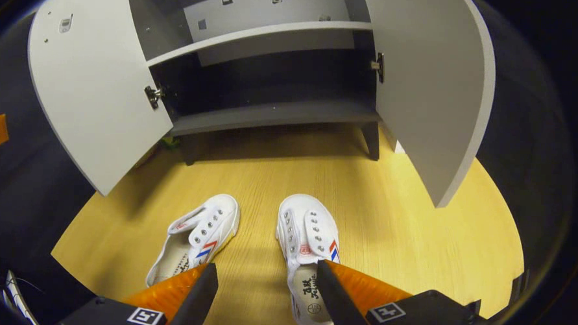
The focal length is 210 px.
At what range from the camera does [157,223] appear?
34.4cm

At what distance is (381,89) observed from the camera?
313 mm

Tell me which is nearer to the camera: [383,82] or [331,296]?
[331,296]

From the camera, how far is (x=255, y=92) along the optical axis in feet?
1.828

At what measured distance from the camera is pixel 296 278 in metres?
0.189

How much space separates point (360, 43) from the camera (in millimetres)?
405

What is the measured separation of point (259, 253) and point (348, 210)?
0.168m

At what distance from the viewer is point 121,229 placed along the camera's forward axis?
12.99 inches

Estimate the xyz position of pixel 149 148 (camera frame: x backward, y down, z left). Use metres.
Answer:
(-0.353, -0.036, 0.282)

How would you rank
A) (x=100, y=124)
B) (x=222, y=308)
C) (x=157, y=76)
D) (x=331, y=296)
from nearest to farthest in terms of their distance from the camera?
(x=331, y=296) < (x=222, y=308) < (x=100, y=124) < (x=157, y=76)

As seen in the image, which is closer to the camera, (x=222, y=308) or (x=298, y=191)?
(x=222, y=308)

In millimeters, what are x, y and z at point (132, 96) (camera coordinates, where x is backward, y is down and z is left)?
(-297, -153, 296)

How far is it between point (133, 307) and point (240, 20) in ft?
2.322

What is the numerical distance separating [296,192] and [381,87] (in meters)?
0.268

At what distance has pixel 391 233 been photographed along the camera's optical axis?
0.943 feet

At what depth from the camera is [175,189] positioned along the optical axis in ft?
1.393

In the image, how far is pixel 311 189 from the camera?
39.0cm

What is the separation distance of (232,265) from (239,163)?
0.279m

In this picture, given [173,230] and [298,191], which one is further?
[298,191]

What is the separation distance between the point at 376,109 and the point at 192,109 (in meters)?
0.467

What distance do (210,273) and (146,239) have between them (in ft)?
1.001

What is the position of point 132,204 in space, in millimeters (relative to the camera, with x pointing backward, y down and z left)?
(-395, 113, 386)

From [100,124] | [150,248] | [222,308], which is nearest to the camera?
[222,308]
